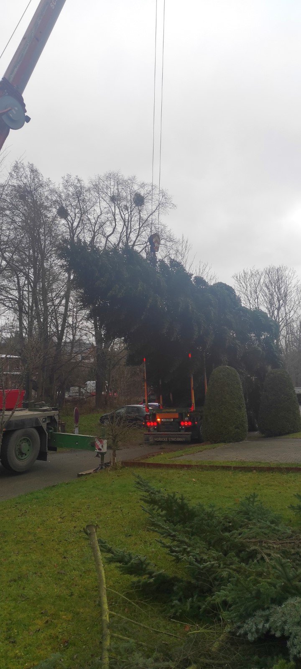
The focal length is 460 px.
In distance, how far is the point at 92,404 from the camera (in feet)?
92.6

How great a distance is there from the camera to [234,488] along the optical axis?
766 cm

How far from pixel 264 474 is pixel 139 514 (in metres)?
3.50

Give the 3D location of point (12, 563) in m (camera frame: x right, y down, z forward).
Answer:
(-1.43, 2.37, 4.78)

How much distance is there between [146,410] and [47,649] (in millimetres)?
13175

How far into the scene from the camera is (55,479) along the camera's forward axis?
32.7ft

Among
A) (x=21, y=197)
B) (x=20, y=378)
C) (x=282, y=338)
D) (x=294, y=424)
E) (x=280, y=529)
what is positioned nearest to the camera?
(x=280, y=529)

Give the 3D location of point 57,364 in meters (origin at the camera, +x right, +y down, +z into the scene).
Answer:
(-4.63, 1.49, 23.05)

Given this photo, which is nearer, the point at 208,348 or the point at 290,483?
the point at 290,483

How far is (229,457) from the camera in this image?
1116 cm

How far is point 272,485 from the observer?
788 cm

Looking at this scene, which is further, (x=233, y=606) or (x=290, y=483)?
(x=290, y=483)

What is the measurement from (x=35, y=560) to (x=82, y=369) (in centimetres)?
2245

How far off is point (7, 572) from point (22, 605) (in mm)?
790

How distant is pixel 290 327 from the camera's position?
4703 centimetres

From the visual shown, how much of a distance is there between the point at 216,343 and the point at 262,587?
586 inches

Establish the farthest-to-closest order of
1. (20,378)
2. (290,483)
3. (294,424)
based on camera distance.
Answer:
(294,424) > (20,378) > (290,483)

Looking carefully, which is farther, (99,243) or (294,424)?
(99,243)

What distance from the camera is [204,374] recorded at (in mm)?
16844

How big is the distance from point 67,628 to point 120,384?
26.6 m

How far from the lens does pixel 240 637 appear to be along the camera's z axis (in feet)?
8.54

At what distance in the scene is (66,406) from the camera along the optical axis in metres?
27.3

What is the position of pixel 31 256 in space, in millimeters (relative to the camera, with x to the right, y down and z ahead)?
(-5677, -3742, 22000)
